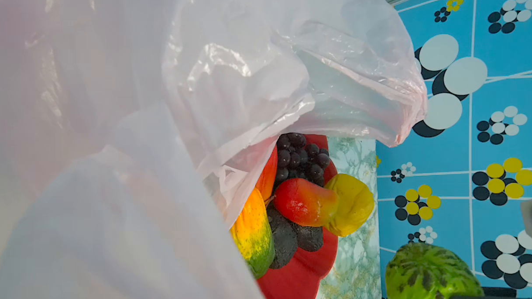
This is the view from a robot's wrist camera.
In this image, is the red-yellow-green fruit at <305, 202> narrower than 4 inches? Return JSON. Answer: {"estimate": true}
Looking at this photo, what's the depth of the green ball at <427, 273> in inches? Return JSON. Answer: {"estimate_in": 8.7}
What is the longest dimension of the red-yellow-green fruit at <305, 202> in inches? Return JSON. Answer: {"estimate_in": 2.9}
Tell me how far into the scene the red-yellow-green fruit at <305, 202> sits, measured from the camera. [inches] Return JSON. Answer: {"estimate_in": 13.1}
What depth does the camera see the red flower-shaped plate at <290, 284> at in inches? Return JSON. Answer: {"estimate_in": 15.4}
